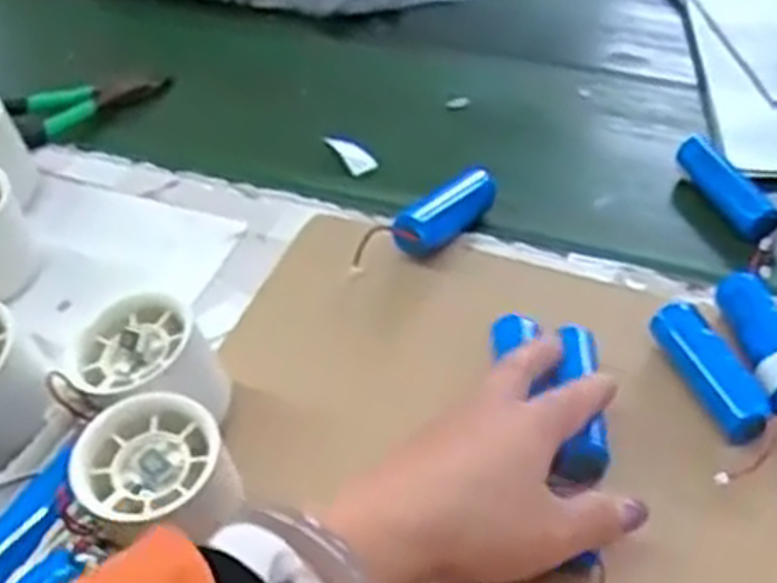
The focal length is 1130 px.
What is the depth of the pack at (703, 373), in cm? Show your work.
Edges: (661, 308), (760, 435)
True size ≈ 7.3 cm
Size in pixels = sqrt((760 - 661)^2 + (435 - 308)^2) = 161 px
Depth = focal length * true size / size in pixels = 1130 * 7.3 / 161 = 51.2 cm
